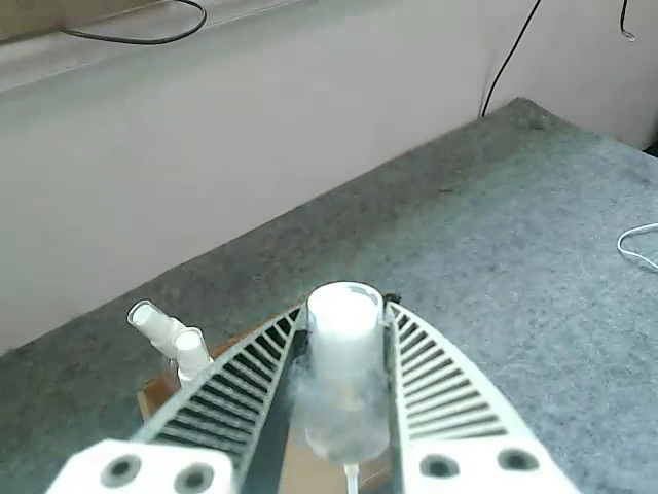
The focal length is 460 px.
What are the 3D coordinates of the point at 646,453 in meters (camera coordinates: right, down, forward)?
(0.232, 0.151, 0.336)

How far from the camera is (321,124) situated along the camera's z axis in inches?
20.91

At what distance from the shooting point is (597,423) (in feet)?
1.166

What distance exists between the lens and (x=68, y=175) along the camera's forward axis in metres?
0.402

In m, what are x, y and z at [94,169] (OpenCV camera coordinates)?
(-0.207, -0.068, 0.412)

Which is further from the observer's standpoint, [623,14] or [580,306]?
[623,14]

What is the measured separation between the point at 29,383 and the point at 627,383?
52.0cm

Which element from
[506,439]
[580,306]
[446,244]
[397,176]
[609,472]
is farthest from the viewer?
[397,176]

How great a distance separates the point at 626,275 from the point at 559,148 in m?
0.223

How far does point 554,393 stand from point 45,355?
46.1 centimetres

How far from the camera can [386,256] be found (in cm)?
50.1

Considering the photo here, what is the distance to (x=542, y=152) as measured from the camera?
0.610 meters

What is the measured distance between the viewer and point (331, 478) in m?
0.343

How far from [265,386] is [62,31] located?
12.96 inches

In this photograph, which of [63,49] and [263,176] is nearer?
[63,49]

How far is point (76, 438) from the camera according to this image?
385 mm

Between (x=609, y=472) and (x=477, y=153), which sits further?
(x=477, y=153)

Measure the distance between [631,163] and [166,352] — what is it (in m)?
0.578

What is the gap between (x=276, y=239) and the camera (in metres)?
0.538

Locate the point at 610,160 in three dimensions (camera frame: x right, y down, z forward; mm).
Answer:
(354, -108, 585)

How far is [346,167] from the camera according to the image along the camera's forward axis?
0.591 m

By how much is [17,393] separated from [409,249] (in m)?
0.401

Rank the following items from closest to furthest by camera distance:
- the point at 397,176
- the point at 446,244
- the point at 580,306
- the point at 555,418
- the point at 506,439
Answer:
the point at 506,439, the point at 555,418, the point at 580,306, the point at 446,244, the point at 397,176
